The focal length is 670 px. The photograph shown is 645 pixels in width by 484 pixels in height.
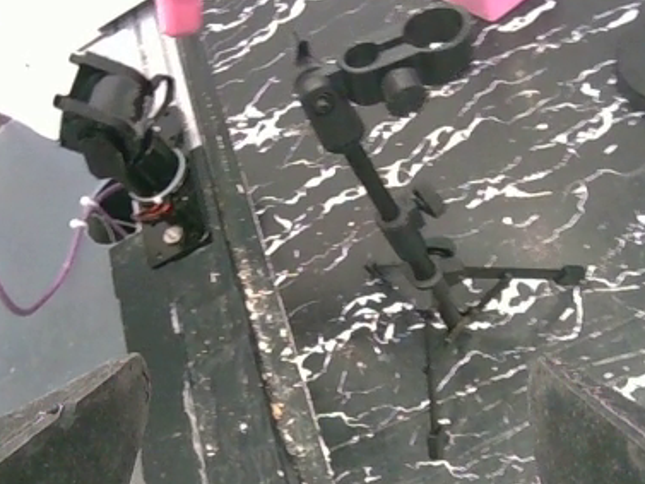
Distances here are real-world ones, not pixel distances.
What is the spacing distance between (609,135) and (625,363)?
7.32 inches

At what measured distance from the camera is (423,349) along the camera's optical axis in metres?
0.494

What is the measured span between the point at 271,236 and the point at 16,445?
519 millimetres

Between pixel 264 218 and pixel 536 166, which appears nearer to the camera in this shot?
pixel 536 166

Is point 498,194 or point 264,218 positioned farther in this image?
point 264,218

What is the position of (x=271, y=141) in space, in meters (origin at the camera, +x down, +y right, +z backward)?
(-0.099, -0.050, -0.671)

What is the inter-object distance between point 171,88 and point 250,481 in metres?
0.447

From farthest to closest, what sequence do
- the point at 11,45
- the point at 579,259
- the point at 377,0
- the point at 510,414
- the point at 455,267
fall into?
1. the point at 377,0
2. the point at 11,45
3. the point at 579,259
4. the point at 510,414
5. the point at 455,267

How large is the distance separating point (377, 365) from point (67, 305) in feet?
1.133

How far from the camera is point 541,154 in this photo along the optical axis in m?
0.535

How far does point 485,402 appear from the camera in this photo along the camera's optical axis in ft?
1.496

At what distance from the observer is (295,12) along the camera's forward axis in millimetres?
754

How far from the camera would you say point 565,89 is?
1.827 feet

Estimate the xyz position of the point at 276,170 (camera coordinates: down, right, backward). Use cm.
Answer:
(-6.8, -4.4, -64.8)

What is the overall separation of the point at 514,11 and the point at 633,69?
0.142m

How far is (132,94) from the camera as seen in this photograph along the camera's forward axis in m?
0.598

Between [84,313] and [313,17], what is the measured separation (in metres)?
0.390

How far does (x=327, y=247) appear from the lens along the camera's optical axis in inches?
22.73

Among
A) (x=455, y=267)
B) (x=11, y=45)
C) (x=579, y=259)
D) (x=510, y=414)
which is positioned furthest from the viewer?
(x=11, y=45)

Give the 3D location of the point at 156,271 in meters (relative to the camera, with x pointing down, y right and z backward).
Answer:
(0.028, -0.159, -0.649)

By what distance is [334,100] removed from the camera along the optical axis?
281mm

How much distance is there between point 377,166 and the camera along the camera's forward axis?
599mm
